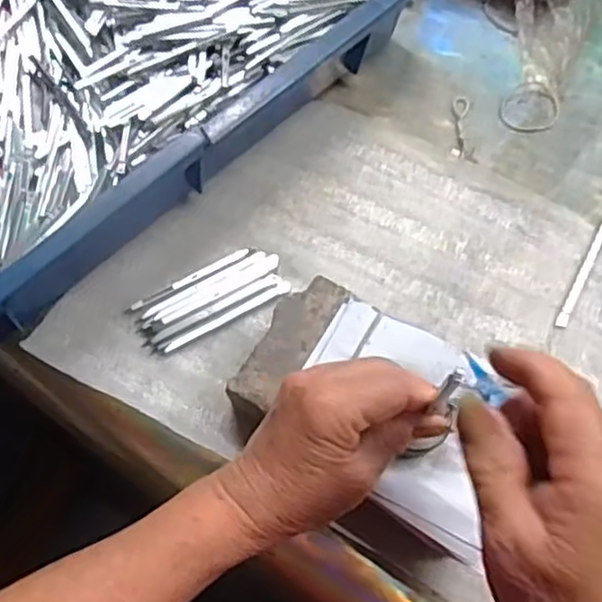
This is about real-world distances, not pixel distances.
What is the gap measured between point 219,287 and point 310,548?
0.555ft

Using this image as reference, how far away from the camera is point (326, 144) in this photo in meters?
0.50

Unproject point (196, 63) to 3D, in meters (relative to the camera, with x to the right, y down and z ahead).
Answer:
(-0.071, -0.158, 0.483)

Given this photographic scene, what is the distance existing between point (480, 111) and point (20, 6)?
0.34 meters

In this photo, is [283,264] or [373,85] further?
[373,85]

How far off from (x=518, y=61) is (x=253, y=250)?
24.0cm

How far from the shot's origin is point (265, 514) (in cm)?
32.3

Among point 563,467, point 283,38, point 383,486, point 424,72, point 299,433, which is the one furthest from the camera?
point 424,72

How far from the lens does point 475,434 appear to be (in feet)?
0.90

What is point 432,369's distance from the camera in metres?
0.41

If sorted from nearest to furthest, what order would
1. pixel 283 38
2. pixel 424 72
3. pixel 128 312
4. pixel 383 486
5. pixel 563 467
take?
pixel 563 467, pixel 383 486, pixel 128 312, pixel 283 38, pixel 424 72

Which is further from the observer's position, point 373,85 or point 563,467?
point 373,85

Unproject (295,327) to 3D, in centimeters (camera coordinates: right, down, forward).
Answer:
(-0.4, 1.6, 41.3)

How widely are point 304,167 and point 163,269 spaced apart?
120mm

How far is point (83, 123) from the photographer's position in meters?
0.47

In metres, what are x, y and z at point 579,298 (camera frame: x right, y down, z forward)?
(0.174, -0.001, 0.476)

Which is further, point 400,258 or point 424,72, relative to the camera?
point 424,72

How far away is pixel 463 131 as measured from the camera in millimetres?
520

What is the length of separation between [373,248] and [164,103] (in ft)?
0.56

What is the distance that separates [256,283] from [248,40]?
0.539 feet

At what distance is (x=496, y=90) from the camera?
1.756 feet

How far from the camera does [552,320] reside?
469mm

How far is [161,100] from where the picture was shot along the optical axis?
477mm
